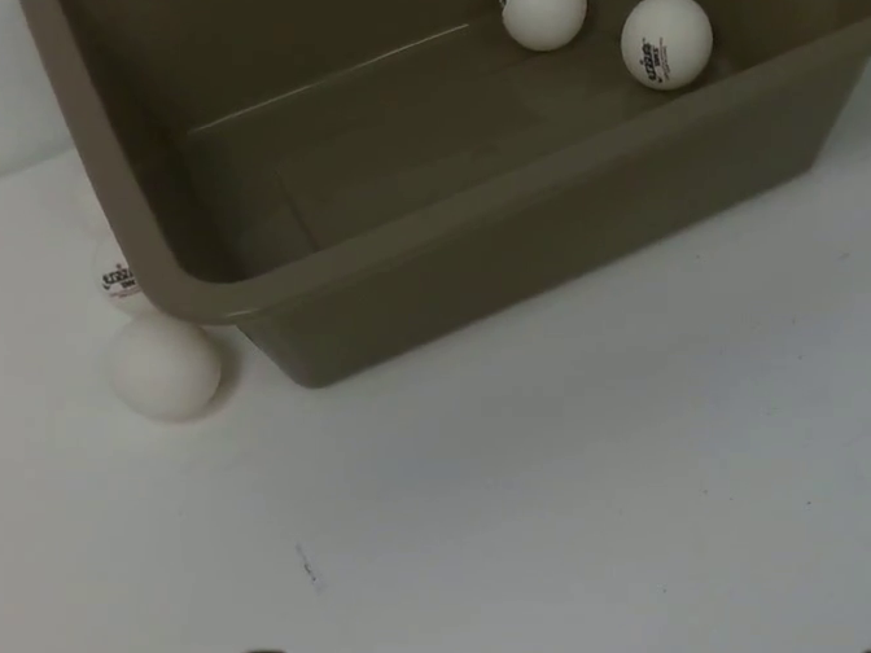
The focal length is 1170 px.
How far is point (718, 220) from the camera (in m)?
0.511
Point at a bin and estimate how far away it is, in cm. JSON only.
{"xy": [543, 248], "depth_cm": 43.9}
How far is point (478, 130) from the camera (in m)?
0.530
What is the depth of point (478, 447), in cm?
44.9
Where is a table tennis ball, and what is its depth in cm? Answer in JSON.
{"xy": [163, 366], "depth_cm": 43.9}
